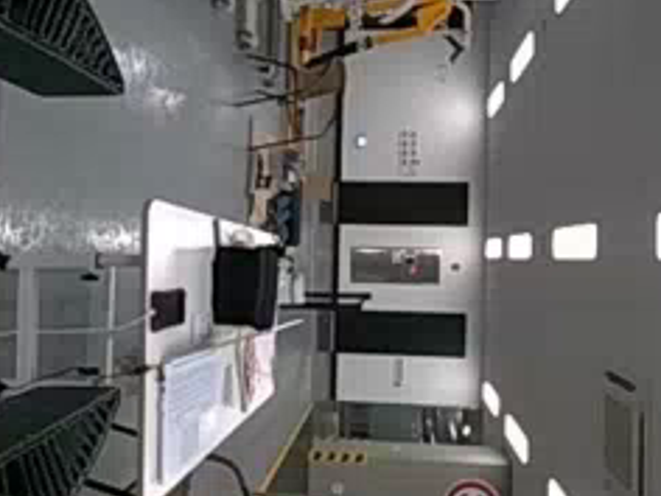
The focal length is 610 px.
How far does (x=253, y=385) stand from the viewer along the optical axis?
1954mm

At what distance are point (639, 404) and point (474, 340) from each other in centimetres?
549.6

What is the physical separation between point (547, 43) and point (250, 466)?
490.7cm

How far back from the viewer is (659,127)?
3.52 meters

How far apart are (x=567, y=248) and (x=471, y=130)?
413.6cm

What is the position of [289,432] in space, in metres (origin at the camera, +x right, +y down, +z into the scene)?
(-0.461, 2.110, 6.937)

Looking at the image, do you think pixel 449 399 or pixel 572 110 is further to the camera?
pixel 449 399

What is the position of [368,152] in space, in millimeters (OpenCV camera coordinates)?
(570, -1433, 9110)

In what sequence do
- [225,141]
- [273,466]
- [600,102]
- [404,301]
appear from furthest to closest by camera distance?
[404,301]
[273,466]
[600,102]
[225,141]

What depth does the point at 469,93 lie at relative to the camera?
898.0 centimetres

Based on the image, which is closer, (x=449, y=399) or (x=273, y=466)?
(x=273, y=466)

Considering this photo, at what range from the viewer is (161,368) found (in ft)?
3.83

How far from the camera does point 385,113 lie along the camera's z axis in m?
9.04

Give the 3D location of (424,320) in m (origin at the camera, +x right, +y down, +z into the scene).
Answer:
(1.427, 1.108, 9.235)

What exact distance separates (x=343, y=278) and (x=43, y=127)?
24.212 ft

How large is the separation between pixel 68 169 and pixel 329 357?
7.50 meters

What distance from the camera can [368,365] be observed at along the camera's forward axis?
937.8cm

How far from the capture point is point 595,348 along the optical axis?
4511 millimetres

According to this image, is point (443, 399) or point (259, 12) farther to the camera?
point (443, 399)

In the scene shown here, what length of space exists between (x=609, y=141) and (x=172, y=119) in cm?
305.4

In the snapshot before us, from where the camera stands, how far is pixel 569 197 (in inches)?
203.33

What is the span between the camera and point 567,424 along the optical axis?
5150 millimetres

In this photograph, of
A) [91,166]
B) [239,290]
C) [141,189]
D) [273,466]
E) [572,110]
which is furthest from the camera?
[273,466]
